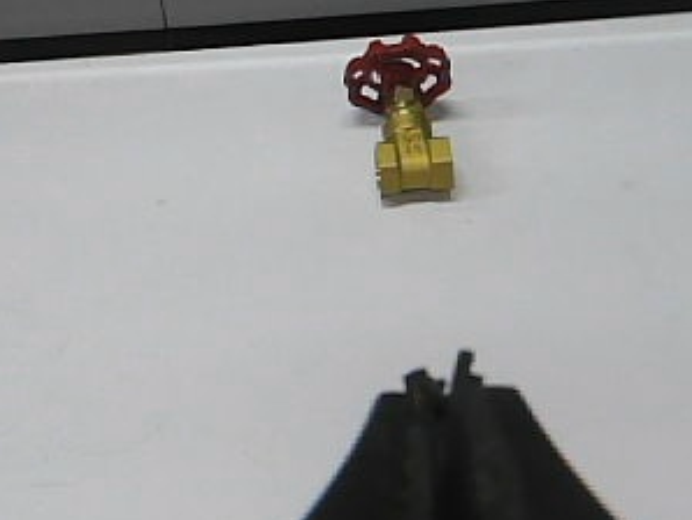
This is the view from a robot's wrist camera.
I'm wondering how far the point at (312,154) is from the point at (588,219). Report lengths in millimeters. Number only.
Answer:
135
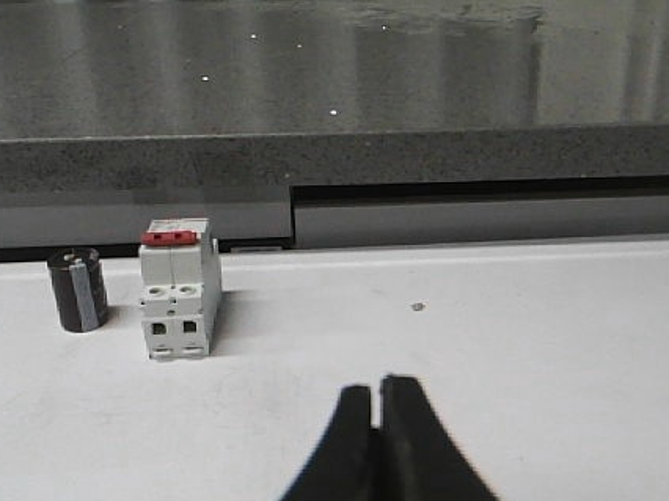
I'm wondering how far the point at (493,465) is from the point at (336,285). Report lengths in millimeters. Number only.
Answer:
196
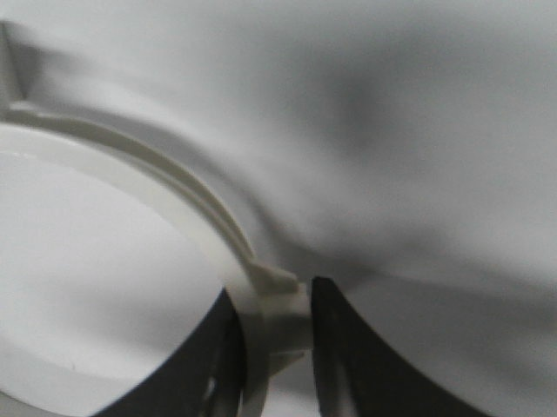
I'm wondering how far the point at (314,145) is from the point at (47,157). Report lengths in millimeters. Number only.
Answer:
63
